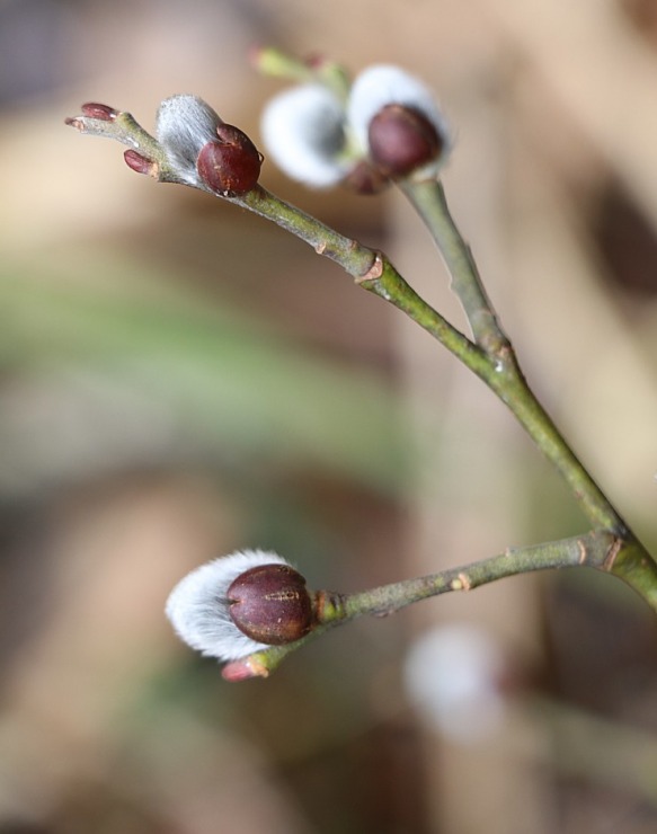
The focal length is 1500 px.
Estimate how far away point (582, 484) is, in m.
0.12
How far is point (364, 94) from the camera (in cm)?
13.4
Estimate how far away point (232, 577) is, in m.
0.12
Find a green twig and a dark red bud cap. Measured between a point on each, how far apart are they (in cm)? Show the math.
Green twig: at (444, 583), depth ≈ 11.1 cm
Dark red bud cap: at (271, 604), depth ≈ 11.2 cm
Offset across the image ≈ 1.3 cm
Depth offset = 11.2 - 11.1 = 0.1 cm
Distance = √(offset across the image² + depth offset²) = √(1.3² + 0.1²) = 1.3 cm
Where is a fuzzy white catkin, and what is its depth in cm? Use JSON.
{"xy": [213, 605], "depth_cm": 11.6}
